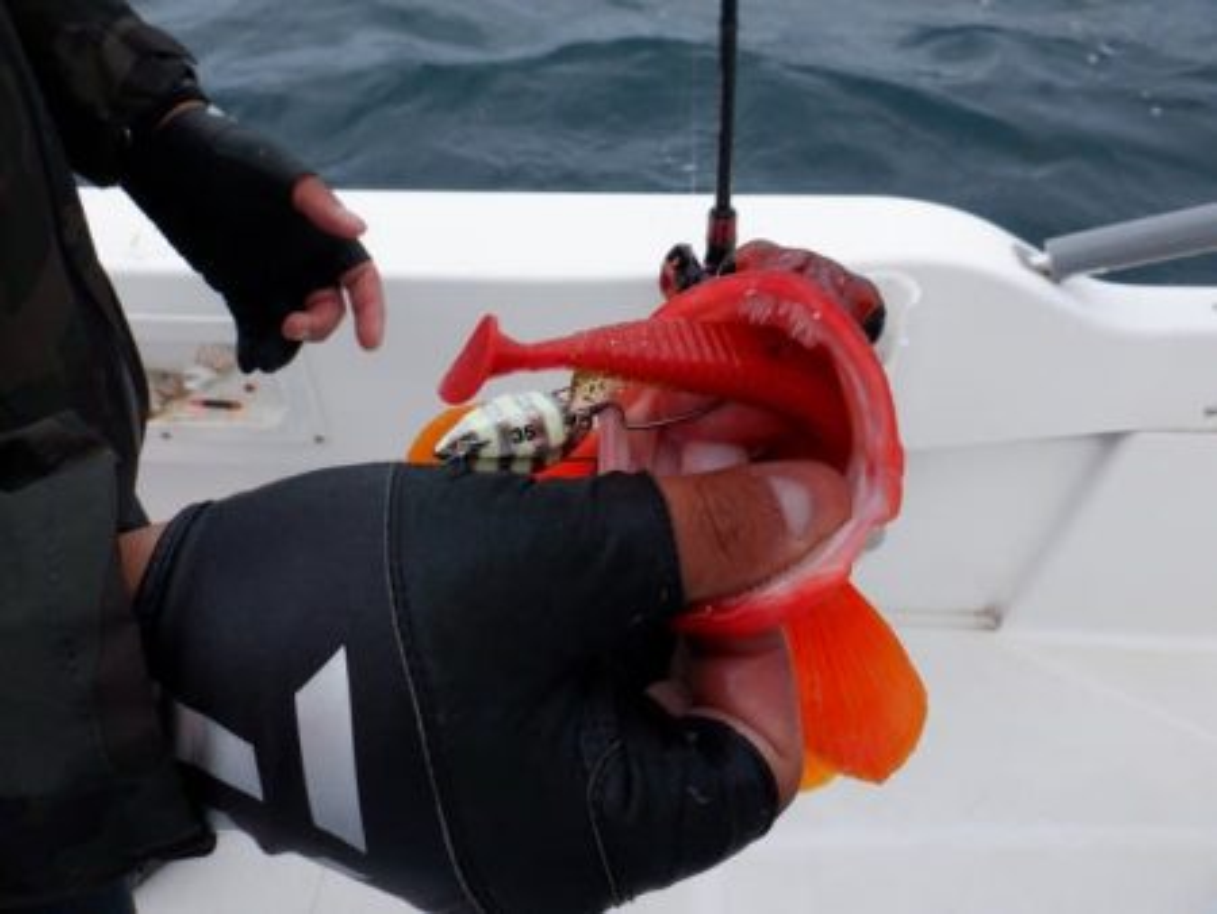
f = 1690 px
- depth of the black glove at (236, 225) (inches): 29.2
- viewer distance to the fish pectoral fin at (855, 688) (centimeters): 55.7
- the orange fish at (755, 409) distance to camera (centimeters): 56.5
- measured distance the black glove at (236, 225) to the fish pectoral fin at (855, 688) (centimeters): 35.5
